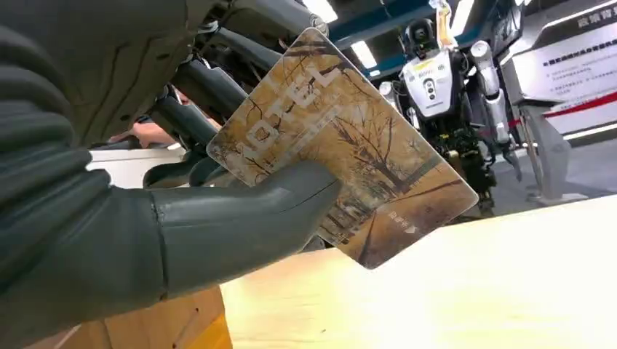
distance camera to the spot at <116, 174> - 0.462 meters
